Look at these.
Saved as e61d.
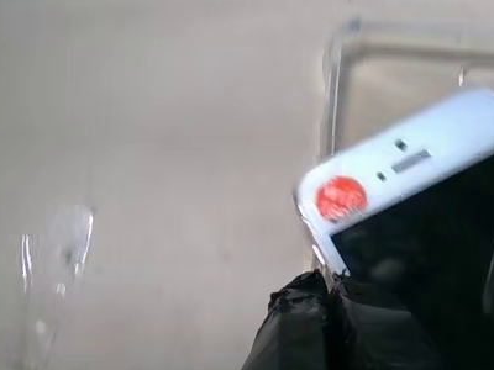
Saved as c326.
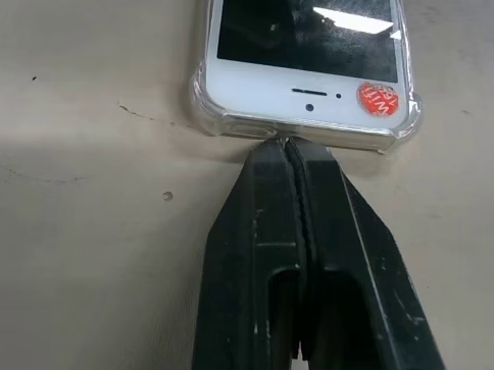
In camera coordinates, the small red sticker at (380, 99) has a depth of 10.7 centimeters.
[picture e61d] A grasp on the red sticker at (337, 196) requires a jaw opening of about 1.1 centimeters.
